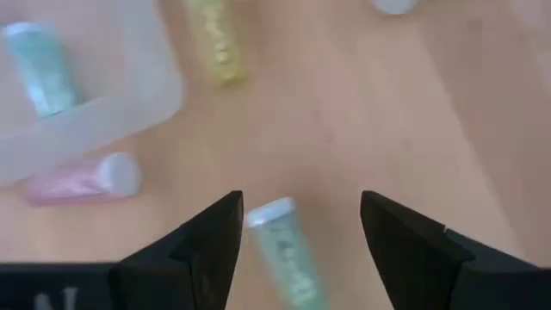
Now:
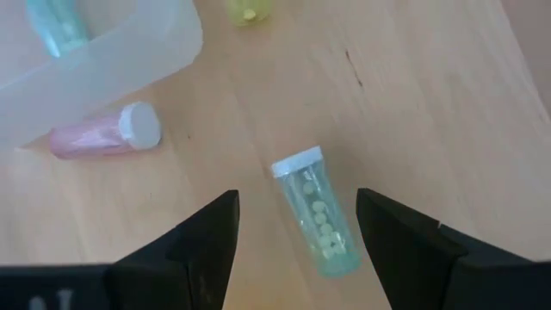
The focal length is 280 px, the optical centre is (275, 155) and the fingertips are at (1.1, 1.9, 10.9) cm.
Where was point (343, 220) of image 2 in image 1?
[312, 269]
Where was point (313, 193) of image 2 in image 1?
[286, 241]
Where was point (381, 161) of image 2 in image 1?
[346, 211]
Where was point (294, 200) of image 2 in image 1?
[268, 249]
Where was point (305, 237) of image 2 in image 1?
[277, 286]
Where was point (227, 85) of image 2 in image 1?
[205, 139]
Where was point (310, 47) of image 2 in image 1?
[282, 106]
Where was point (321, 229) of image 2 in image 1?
[293, 276]
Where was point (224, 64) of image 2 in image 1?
[203, 119]
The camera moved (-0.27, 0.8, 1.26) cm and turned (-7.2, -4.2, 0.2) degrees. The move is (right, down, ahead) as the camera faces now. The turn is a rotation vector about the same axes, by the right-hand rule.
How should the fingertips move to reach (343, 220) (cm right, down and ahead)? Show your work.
Same point in image 1: (312, 269)
Lens distortion: small, but the point shifts too little to triangulate reliably
Estimated depth ≈ 13.3 cm
Right of the camera = (x − centre x) × depth ÷ focal length = (343 − 275) × 13.3 ÷ 280 = 3.2 cm
Down from the camera = (y − centre y) × depth ÷ focal length = (220 − 155) × 13.3 ÷ 280 = 3.1 cm
From the fingertips = (right, down, depth) − fingertips = (3.2, 3.1, 13.3) − (1.1, 1.9, 10.9) = (2.1, 1.2, 2.4) cm
Between the fingers? no
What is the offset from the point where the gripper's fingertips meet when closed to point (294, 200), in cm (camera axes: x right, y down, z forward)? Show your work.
Same point in image 1: (268, 249)
Lens distortion: small, but the point shifts too little to triangulate reliably
Estimated depth ≈ 14.0 cm
Right of the camera = (x − centre x) × depth ÷ focal length = (294 − 275) × 14.0 ÷ 280 = 0.9 cm
Down from the camera = (y − centre y) × depth ÷ focal length = (200 − 155) × 14.0 ÷ 280 = 2.2 cm
From the fingertips = (right, down, depth) − fingertips = (0.9, 2.2, 14.0) − (1.1, 1.9, 10.9) = (-0.2, 0.3, 3.1) cm
Between the fingers? no
